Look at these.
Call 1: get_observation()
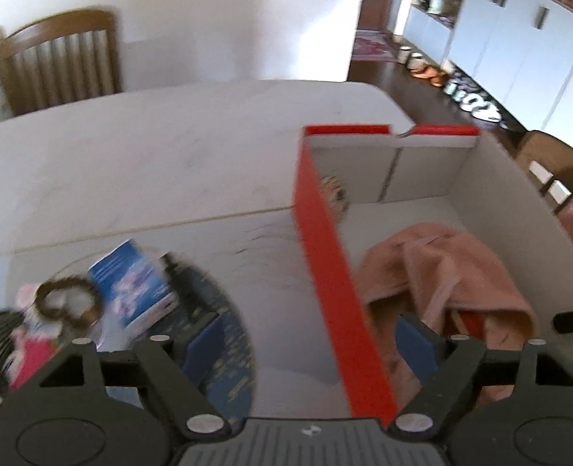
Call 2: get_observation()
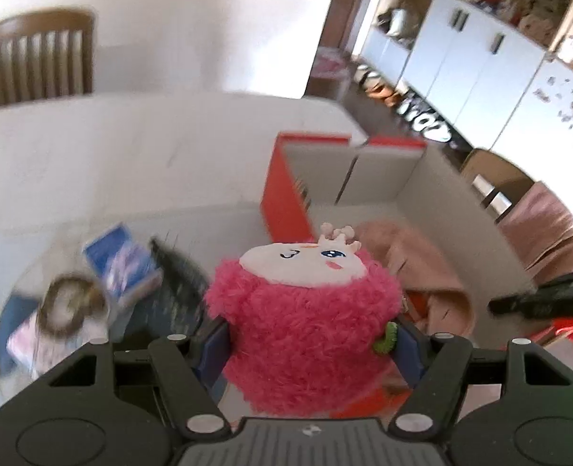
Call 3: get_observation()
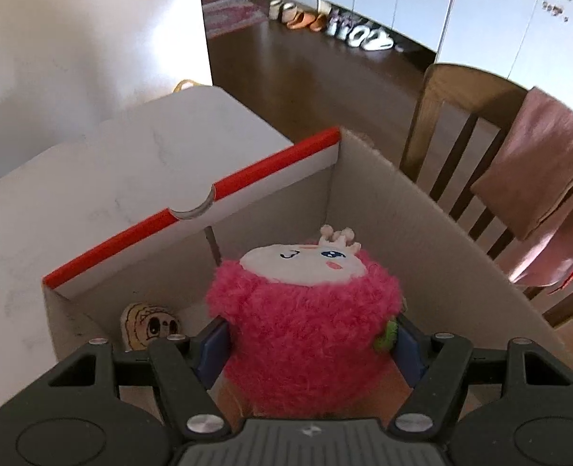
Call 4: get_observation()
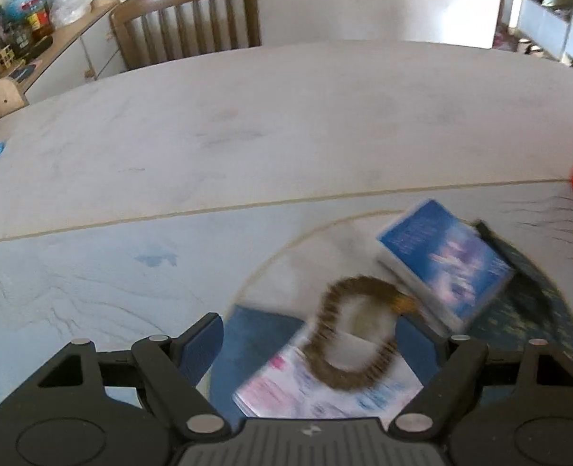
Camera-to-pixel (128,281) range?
Estimated at 244 mm.
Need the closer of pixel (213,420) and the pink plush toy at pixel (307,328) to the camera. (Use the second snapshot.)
Pixel (213,420) is nearer.
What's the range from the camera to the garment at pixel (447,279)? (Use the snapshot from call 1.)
The camera is 237 mm from the garment at pixel (447,279).
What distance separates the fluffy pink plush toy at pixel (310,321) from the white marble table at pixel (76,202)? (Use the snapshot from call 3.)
Somewhere around 322 mm.
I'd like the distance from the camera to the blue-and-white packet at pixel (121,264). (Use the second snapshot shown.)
About 315 mm from the camera.
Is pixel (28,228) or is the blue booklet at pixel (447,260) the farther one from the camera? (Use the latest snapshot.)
That's pixel (28,228).
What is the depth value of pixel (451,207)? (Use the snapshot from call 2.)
398 mm.
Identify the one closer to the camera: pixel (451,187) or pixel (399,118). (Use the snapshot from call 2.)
Pixel (451,187) is closer to the camera.
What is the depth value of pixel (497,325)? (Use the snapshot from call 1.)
It's about 250 mm away.
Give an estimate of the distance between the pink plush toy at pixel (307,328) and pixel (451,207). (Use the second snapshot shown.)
approx 346 mm
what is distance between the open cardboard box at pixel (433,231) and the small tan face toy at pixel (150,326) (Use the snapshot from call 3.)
Close to 188 mm.
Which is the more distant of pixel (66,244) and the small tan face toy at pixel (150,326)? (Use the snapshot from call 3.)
Pixel (66,244) is further away.
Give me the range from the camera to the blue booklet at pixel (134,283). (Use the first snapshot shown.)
Depth: 285 mm.
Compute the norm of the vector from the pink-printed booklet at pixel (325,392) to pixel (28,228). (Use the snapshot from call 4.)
320 mm
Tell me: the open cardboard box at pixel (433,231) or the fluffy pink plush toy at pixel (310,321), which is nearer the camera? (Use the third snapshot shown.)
It looks like the fluffy pink plush toy is nearer.
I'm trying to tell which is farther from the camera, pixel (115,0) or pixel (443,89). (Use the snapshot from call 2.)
I'd go with pixel (443,89).
